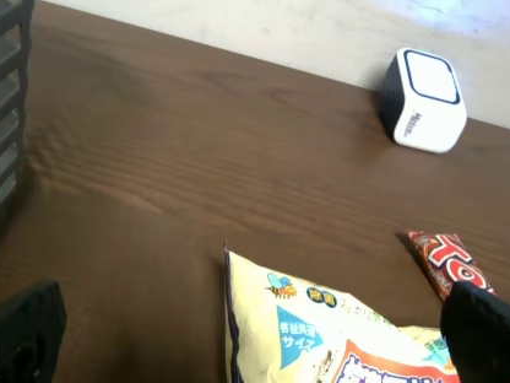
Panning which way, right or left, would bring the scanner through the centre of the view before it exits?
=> right
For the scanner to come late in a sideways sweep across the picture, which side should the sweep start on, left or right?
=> left
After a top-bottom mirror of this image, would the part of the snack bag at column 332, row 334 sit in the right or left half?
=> right
